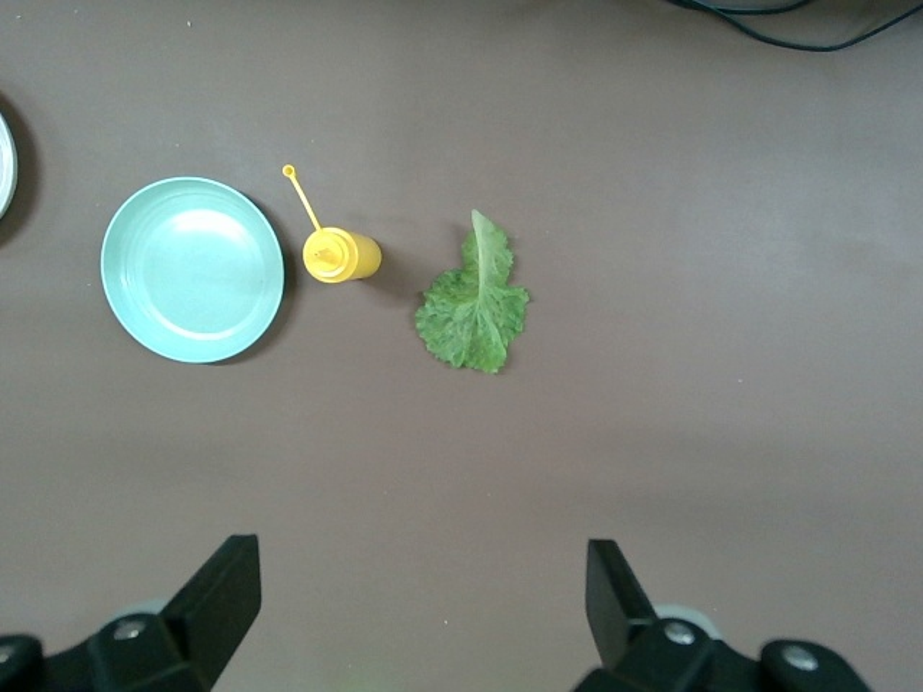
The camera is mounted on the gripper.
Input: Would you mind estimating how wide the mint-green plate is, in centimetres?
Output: Approximately 19.8 cm.
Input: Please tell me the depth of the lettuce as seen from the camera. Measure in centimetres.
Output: Approximately 60.5 cm.
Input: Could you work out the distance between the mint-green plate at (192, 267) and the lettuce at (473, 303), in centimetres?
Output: Approximately 31.3 cm.
